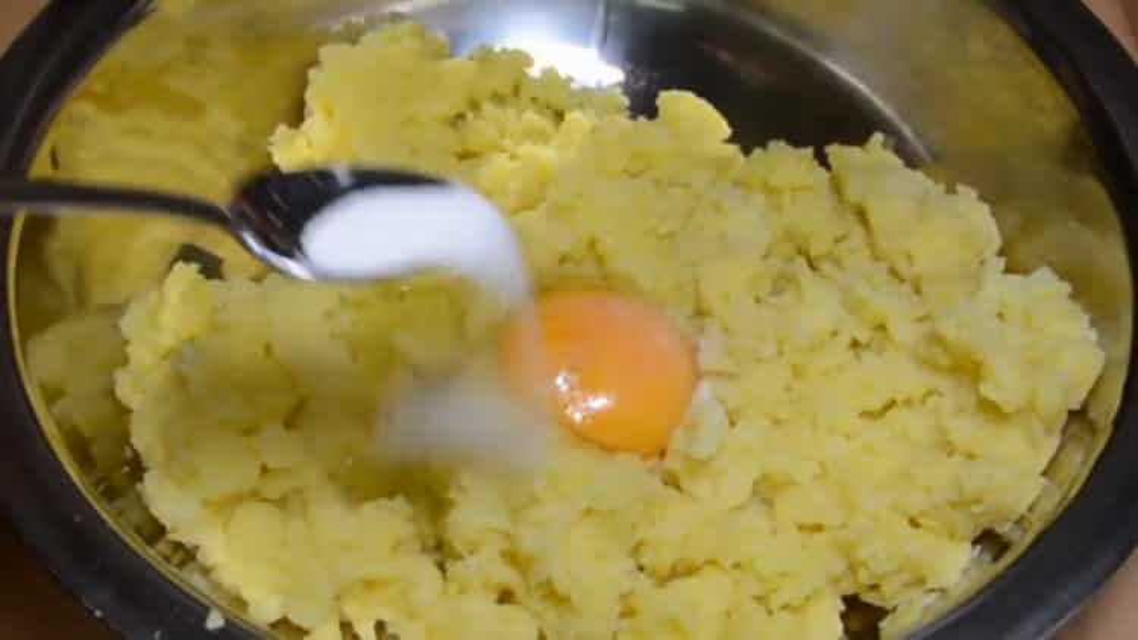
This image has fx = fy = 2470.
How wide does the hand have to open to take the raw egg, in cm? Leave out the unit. 3.9
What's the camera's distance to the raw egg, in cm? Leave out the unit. 49.3
